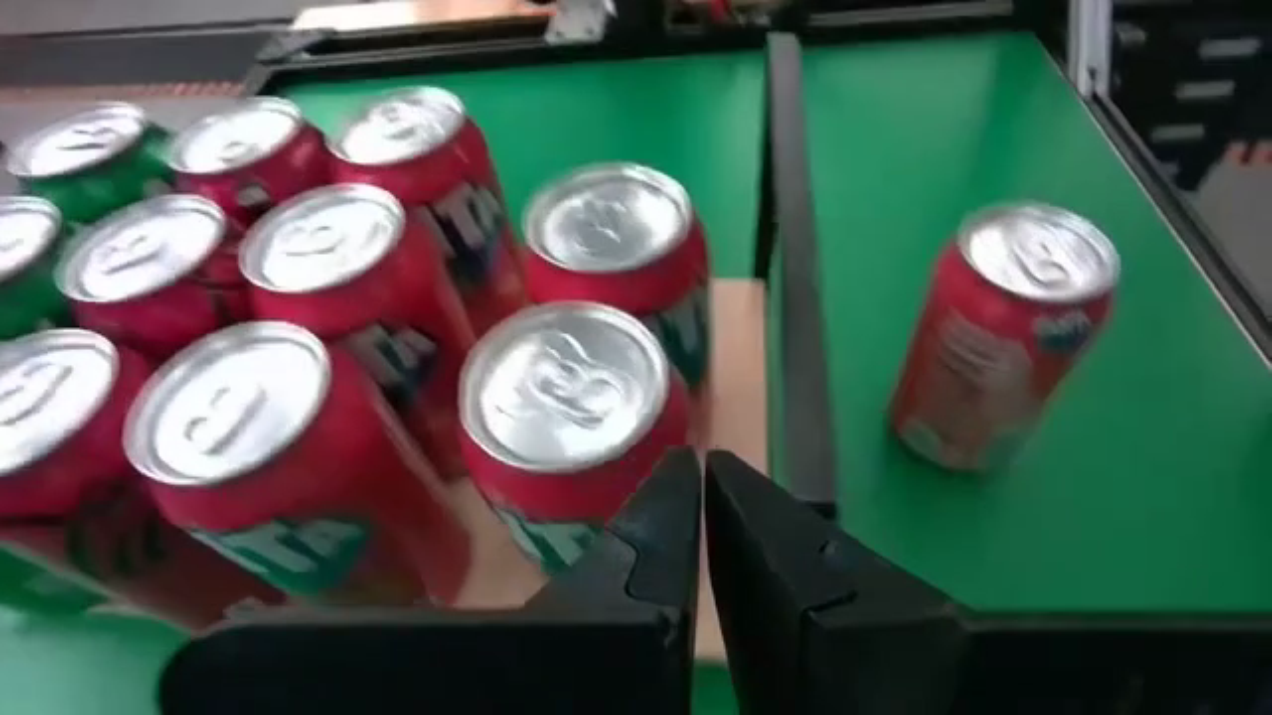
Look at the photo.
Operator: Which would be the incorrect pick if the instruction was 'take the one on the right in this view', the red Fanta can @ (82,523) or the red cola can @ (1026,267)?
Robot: The red Fanta can.
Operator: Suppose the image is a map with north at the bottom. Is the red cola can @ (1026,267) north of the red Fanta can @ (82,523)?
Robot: No.
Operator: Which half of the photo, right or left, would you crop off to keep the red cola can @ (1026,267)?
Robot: Left.
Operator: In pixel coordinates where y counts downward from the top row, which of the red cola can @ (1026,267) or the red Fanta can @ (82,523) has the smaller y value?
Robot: The red cola can.
